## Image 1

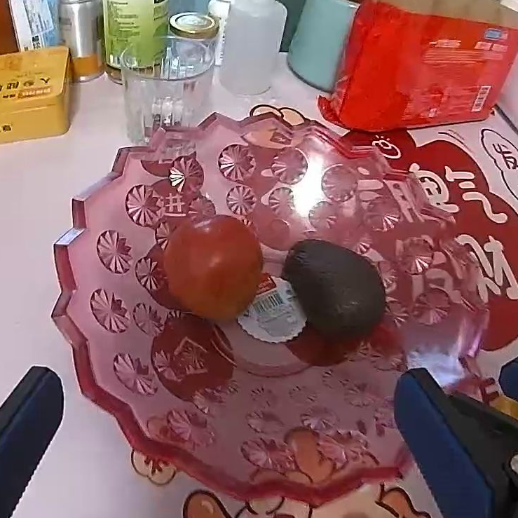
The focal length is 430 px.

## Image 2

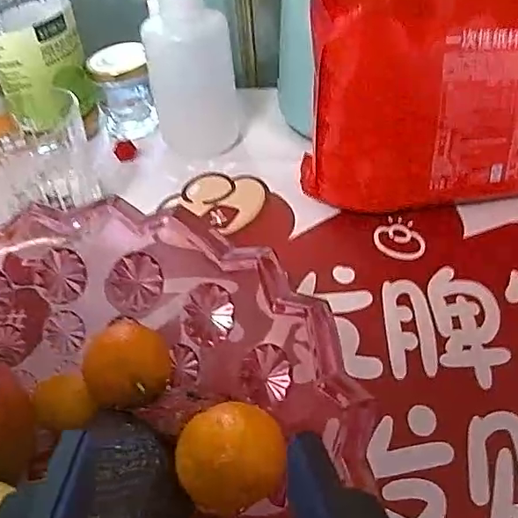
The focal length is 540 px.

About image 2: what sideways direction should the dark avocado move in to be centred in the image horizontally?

right

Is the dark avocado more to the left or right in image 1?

right

